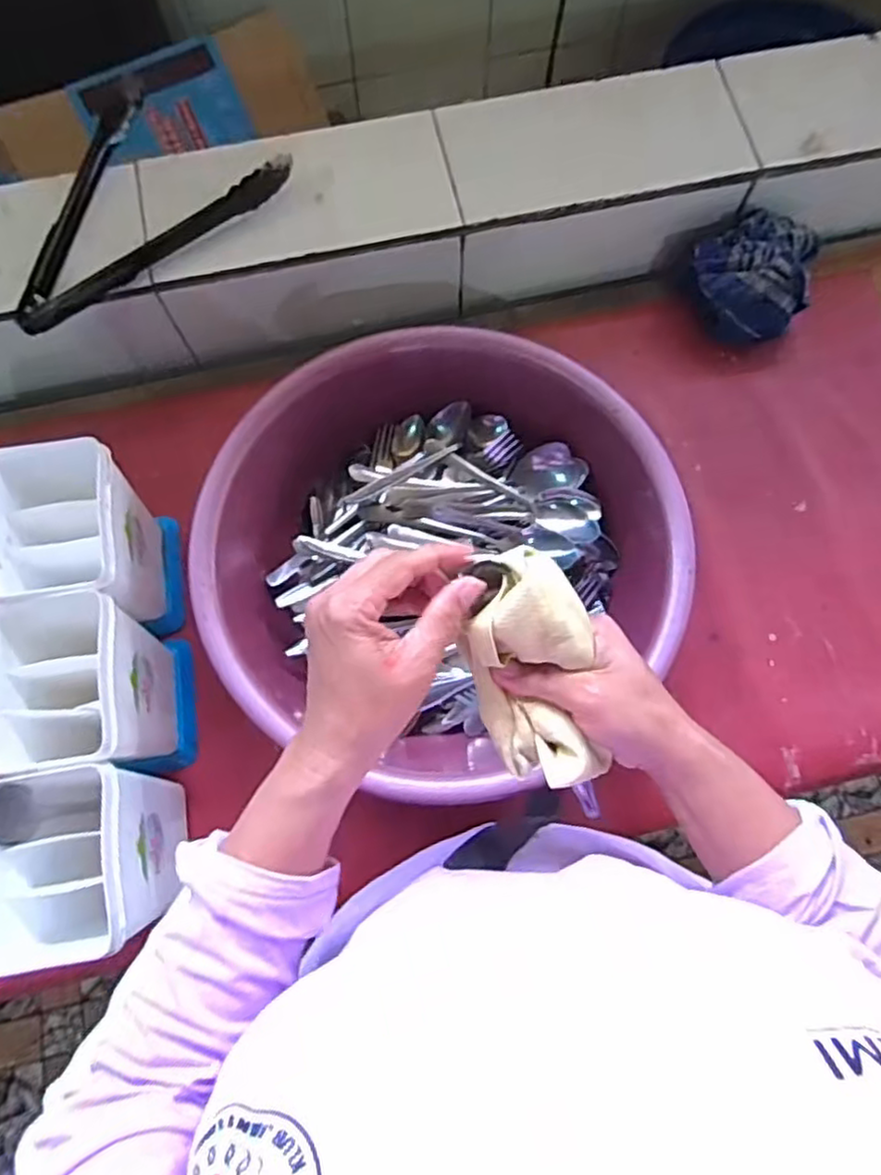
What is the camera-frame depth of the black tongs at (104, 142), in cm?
66.4
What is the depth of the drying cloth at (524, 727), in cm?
35.3
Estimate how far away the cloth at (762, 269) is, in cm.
70.9
